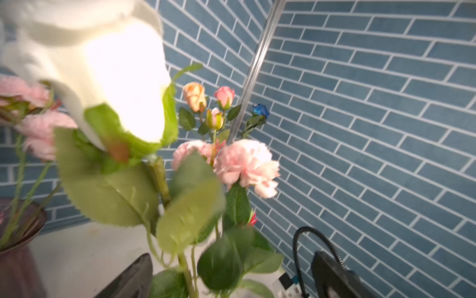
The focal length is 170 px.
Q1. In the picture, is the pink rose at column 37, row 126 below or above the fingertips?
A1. above

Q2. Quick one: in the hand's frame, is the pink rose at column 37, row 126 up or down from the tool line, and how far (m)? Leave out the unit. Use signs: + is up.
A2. 0.028

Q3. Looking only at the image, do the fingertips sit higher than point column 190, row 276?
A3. yes

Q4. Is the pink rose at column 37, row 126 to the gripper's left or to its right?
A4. left

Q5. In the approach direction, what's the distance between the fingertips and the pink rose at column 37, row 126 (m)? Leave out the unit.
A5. 0.144

